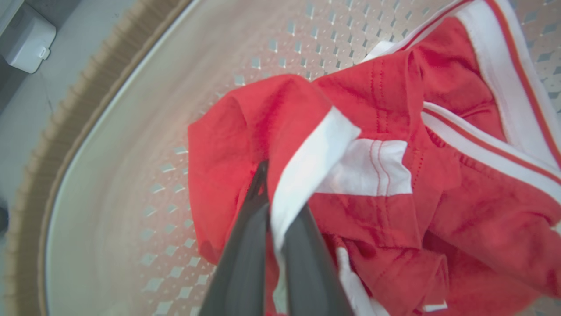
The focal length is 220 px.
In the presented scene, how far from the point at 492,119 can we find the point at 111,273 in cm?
22.7

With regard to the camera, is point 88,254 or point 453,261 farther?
point 453,261

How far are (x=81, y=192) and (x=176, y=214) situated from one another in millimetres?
54

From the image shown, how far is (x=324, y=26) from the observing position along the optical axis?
12.1cm

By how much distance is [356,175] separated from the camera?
5.30 inches

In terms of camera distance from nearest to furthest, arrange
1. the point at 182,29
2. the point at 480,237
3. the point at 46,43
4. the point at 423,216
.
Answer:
the point at 182,29 → the point at 480,237 → the point at 423,216 → the point at 46,43

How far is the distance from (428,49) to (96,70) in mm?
160

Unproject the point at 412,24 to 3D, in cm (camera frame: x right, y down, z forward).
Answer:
(9.3, -8.9, 14.8)

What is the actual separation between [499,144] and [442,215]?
0.163 ft

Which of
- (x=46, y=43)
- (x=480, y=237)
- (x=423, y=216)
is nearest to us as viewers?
(x=480, y=237)

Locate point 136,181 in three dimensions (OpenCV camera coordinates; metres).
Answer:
(-0.070, 0.015, 0.103)

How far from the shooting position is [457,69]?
0.123 meters

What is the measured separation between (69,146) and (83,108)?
16 mm

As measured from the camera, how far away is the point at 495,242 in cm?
9.4

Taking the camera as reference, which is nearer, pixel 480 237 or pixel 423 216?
pixel 480 237

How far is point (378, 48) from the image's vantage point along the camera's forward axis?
156 mm

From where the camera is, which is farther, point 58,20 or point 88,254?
point 58,20

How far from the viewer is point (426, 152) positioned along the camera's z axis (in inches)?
4.83

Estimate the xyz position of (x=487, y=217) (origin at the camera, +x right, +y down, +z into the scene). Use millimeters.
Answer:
(100, 32, 99)

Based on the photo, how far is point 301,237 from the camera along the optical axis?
0.211 ft

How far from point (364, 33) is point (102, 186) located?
17.1 centimetres

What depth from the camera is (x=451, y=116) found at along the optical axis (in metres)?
0.127

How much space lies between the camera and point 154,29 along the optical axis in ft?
0.235
